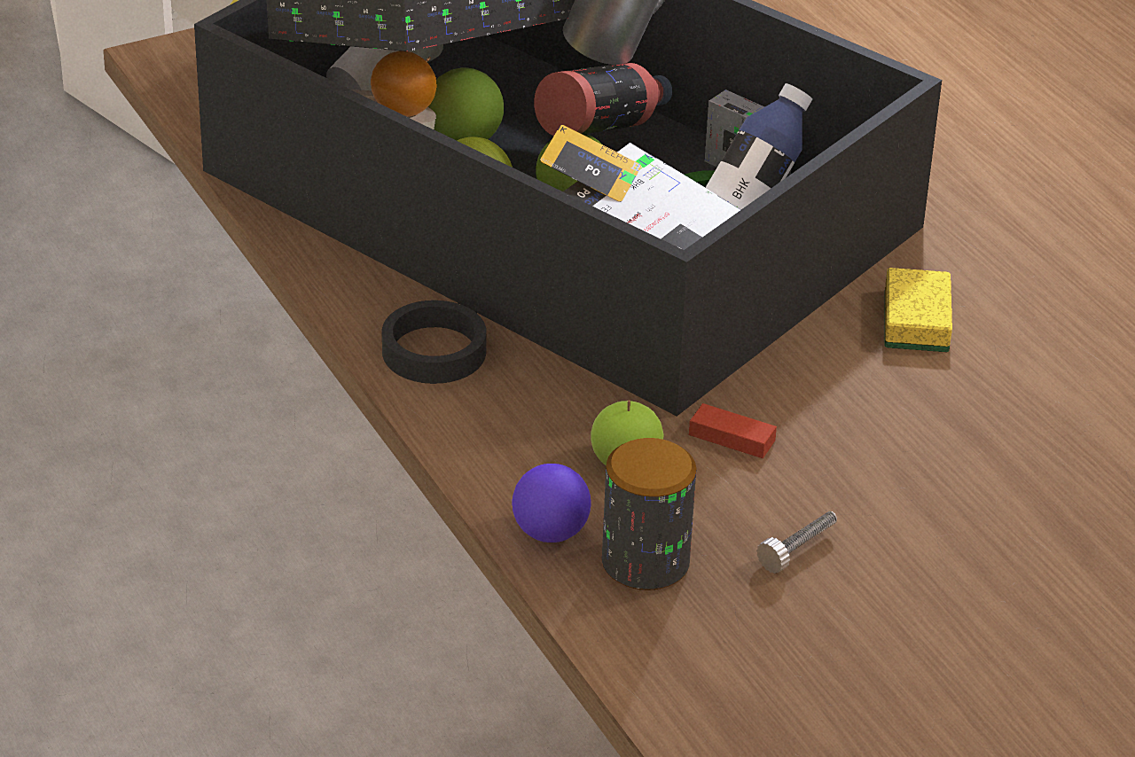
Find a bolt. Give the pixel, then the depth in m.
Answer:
(780, 550), 2.337 m

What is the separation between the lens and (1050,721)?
222.1 cm

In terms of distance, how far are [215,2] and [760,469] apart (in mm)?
2251

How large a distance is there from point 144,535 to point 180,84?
0.740 meters

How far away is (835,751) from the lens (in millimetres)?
2188

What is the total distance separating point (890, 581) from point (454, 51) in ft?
3.022

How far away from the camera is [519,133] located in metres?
2.875

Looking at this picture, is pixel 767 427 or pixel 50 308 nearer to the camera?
pixel 767 427

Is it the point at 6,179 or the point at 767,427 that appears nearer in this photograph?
the point at 767,427

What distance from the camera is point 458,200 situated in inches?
101.27

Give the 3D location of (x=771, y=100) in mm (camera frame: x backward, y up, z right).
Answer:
(-2800, 278, 204)

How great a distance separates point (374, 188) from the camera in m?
2.644

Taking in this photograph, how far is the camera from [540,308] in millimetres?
2569

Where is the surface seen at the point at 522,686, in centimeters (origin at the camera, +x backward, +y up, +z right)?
(-327.4, -36.0, -5.2)

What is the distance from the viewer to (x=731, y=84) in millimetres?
2826

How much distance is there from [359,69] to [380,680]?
80.5 cm

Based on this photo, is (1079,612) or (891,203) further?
(891,203)

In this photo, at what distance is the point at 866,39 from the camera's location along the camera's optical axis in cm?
304.9

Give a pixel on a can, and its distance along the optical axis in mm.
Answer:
(648, 513), 2274 mm
